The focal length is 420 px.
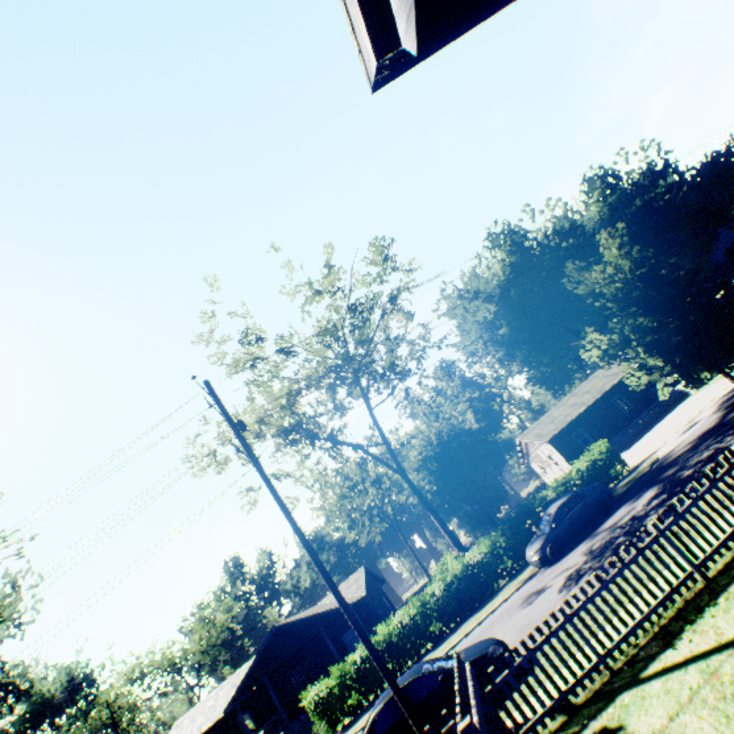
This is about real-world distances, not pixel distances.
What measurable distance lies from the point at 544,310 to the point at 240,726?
59786mm

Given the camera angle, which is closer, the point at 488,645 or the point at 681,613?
the point at 681,613

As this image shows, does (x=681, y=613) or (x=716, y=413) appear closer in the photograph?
(x=681, y=613)

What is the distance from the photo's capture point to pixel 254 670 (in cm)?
3029

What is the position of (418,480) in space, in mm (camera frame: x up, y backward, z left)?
(-17754, -65100, -8242)

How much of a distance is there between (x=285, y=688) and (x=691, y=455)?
3430 centimetres

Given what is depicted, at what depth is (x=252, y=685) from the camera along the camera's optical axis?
29.9 metres

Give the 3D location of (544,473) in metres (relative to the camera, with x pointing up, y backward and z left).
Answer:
(-11.42, -43.72, -19.05)

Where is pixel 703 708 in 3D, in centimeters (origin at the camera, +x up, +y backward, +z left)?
(-438, -513, -432)

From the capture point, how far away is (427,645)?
73.6 feet

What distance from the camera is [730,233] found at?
5285 cm

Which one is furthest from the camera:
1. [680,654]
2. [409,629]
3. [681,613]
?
[409,629]

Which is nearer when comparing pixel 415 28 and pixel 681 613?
pixel 415 28

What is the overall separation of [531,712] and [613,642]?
6.43ft

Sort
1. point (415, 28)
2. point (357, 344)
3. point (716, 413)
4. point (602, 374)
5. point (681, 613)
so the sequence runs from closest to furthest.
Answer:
point (415, 28) → point (681, 613) → point (716, 413) → point (357, 344) → point (602, 374)

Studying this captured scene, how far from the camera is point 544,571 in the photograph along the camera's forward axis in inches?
705

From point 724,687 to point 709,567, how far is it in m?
3.25

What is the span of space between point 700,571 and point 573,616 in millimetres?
2547

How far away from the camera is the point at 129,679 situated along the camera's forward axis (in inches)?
3184

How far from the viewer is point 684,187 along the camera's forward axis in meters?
65.7

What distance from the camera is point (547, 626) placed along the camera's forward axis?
7.86m

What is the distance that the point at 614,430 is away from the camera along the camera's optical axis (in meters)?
36.5

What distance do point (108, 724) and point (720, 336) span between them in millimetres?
108850
